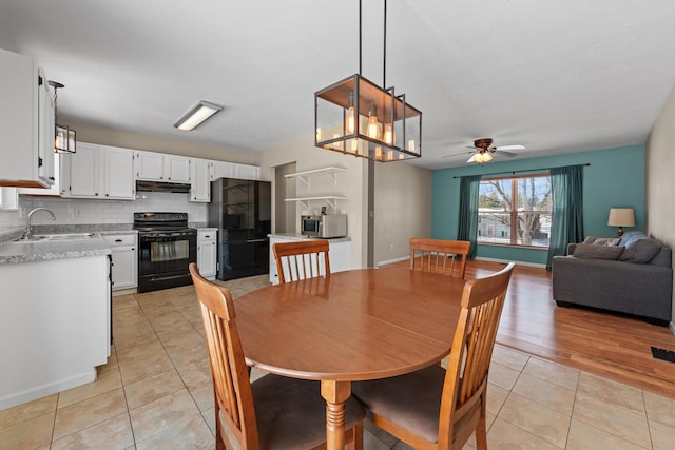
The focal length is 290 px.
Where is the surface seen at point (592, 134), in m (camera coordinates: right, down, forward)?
(3.99, -1.42, 4.48)

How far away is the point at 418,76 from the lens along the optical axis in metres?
2.66

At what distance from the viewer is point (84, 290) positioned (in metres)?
2.00

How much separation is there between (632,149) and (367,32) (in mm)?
6091

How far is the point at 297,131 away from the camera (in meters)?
4.45

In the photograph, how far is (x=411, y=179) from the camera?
736 cm

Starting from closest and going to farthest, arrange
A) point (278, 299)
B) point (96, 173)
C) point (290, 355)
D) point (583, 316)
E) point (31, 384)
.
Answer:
1. point (290, 355)
2. point (278, 299)
3. point (31, 384)
4. point (583, 316)
5. point (96, 173)

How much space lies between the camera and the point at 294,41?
2135 mm

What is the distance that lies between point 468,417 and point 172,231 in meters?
4.58

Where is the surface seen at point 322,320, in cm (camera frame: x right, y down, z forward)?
(-6, 40, 118)

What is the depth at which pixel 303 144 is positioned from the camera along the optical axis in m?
4.75

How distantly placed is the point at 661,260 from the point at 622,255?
317mm

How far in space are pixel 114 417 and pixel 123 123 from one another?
394 centimetres

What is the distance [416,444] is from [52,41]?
3.45 meters

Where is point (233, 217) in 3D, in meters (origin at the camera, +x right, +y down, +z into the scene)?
(-1.79, -0.13, 4.92)

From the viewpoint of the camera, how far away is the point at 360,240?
396 centimetres

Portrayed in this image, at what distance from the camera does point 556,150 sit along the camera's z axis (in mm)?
5551

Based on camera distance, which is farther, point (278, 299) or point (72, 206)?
point (72, 206)

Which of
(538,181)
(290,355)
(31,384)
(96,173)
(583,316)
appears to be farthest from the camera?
(538,181)

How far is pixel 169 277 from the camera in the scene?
4352 millimetres

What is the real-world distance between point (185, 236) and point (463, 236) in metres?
6.30

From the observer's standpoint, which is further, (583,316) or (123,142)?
(123,142)

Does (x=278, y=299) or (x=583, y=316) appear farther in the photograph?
(x=583, y=316)
